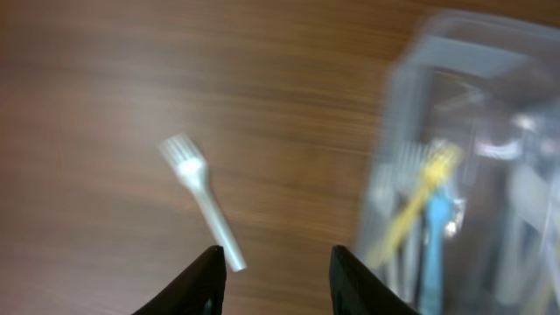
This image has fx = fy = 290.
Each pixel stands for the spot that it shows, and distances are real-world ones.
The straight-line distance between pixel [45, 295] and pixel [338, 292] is 396 millimeters.
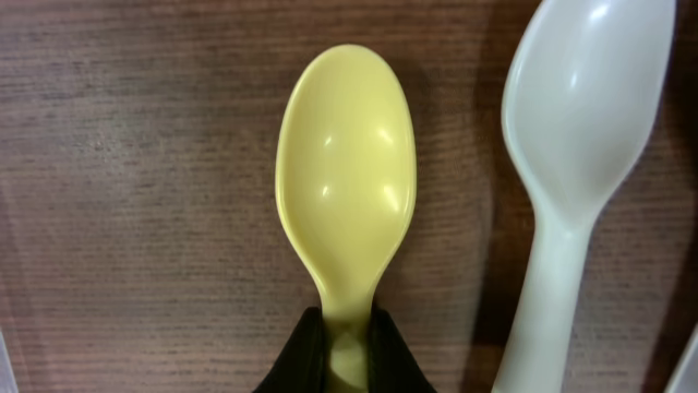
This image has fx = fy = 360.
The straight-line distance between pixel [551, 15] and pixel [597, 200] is 43 millimeters.
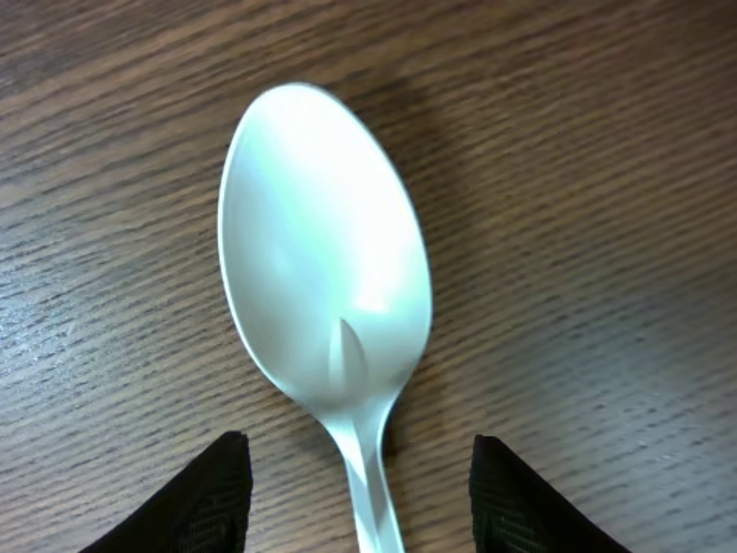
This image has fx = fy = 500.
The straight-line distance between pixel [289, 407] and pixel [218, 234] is 41 millimeters.
